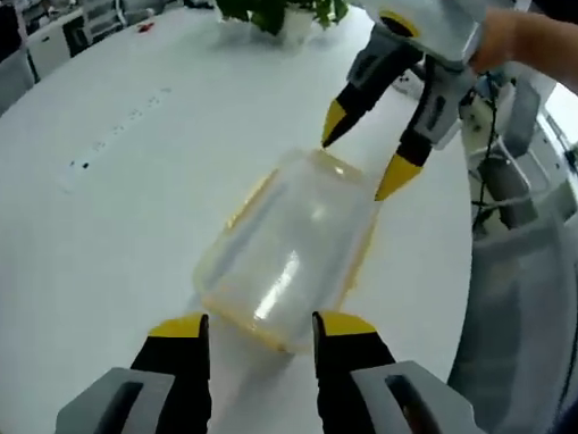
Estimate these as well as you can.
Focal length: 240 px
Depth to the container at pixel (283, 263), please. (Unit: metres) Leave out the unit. 0.250
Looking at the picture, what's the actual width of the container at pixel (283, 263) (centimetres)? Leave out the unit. 15.2
